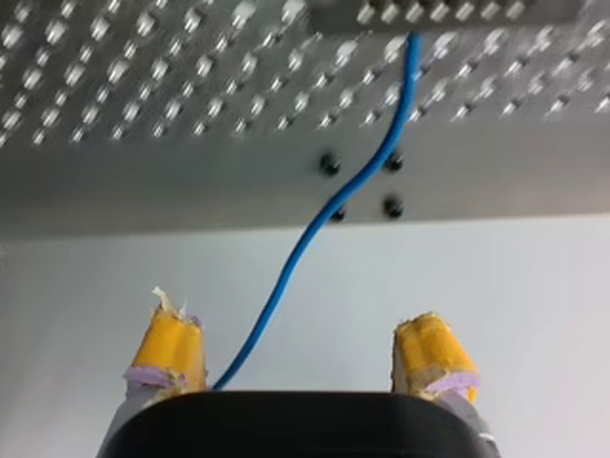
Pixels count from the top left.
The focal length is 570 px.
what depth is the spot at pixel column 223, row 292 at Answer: 88.0 cm
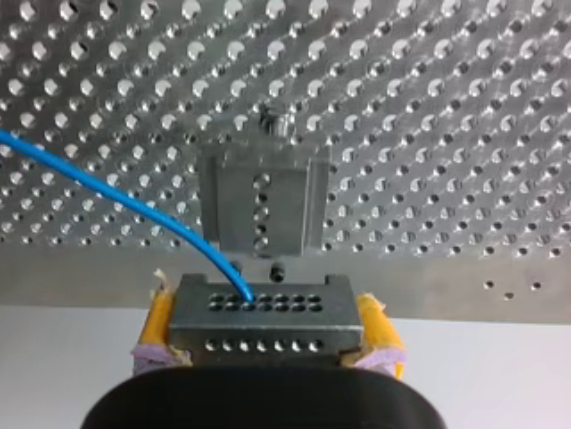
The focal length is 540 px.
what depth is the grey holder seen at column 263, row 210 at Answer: 18.6 cm
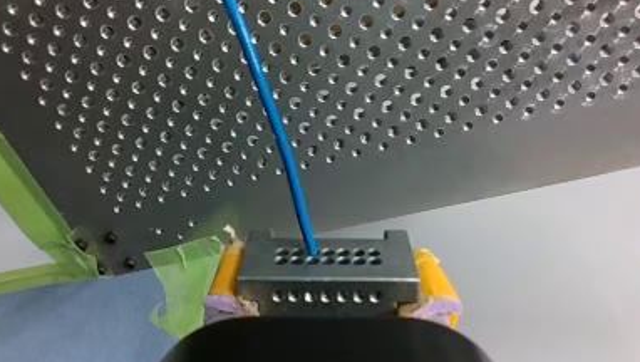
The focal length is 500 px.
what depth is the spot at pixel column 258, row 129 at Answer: 36.3 cm
